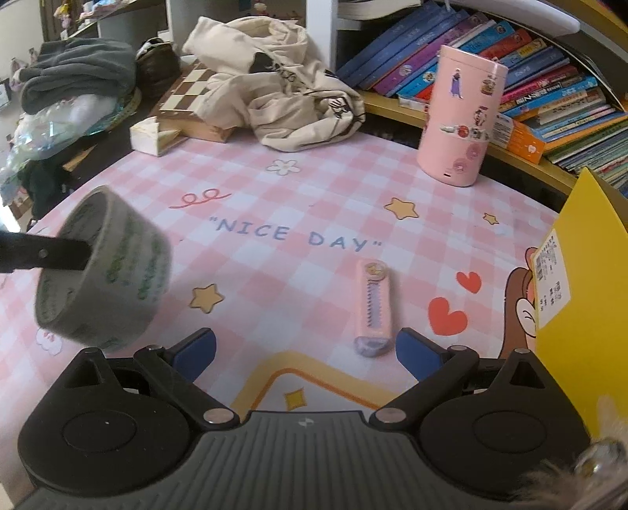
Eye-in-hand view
Prompt: Let's figure out how wide the pink cutter is.
[A] 0.071m [B] 0.041m [C] 0.024m
Response: [C]

Prompt: Work out how far the pink cutter is from the camera's viewpoint.
[A] 0.579m [B] 0.193m [C] 1.004m [D] 0.334m
Response: [B]

